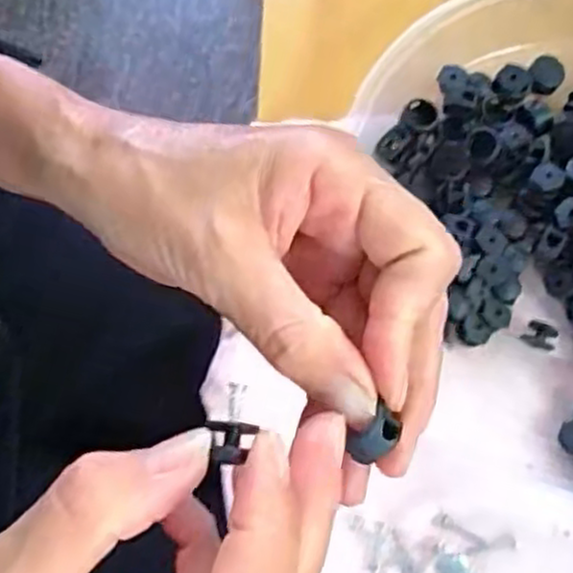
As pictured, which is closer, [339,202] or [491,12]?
[339,202]

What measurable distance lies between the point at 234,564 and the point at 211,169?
10.5 cm

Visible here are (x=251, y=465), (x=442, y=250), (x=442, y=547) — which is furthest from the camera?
(x=442, y=547)

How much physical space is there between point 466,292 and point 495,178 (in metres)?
0.056

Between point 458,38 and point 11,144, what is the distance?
0.234 m

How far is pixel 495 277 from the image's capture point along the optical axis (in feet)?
1.029

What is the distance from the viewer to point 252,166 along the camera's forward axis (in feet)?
0.681

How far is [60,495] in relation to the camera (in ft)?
0.557

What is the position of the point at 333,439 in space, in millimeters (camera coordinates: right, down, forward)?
(12, 40, 191)

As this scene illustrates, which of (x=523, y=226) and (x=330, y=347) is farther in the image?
(x=523, y=226)

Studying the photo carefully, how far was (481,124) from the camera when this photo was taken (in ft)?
1.095

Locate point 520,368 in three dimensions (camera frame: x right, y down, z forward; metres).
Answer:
(0.100, 0.035, 0.312)

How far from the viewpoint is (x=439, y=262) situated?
195 millimetres

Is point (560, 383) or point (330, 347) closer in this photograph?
point (330, 347)

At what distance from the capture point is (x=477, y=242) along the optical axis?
1.035 ft

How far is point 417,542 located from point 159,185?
17.6cm

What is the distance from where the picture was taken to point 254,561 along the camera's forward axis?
160mm

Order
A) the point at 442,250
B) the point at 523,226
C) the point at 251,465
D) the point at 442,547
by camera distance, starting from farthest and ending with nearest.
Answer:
the point at 523,226
the point at 442,547
the point at 442,250
the point at 251,465

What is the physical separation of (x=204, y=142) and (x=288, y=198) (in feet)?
0.099

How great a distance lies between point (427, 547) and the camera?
0.948 feet

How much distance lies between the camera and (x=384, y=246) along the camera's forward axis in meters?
0.200

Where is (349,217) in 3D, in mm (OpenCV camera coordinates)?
(18, -19, 205)

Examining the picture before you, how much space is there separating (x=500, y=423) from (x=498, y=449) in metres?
0.011
